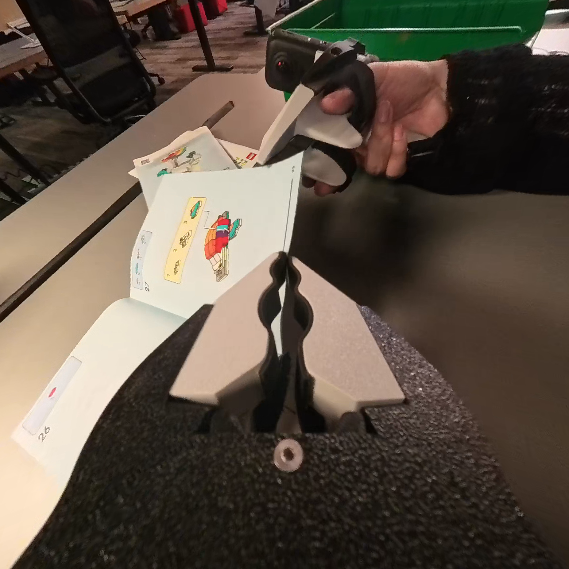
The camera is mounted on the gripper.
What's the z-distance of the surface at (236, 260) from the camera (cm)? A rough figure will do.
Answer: 17 centimetres.
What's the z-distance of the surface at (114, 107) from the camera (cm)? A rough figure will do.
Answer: 158 centimetres.
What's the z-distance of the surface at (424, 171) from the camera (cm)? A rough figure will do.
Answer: 25 centimetres.
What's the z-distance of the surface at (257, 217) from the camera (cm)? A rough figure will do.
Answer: 17 centimetres.
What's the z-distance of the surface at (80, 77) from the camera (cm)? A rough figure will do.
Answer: 140 centimetres.
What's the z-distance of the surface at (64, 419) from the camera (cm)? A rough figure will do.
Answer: 18 centimetres.
